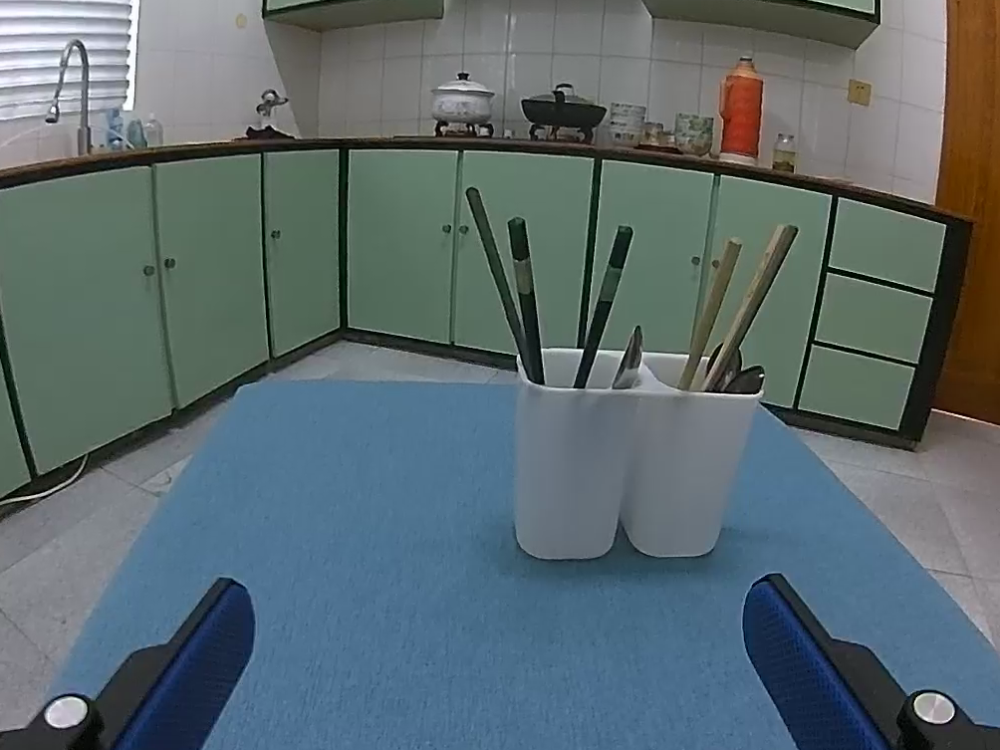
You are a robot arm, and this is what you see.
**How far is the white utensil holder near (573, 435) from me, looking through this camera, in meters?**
Around 0.346m

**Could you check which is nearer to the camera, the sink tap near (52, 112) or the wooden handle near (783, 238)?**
The wooden handle

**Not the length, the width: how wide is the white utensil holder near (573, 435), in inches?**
Around 2.8in

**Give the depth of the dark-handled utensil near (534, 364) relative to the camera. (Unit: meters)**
Around 0.342m

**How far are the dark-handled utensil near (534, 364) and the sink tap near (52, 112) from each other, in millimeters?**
Around 1631mm

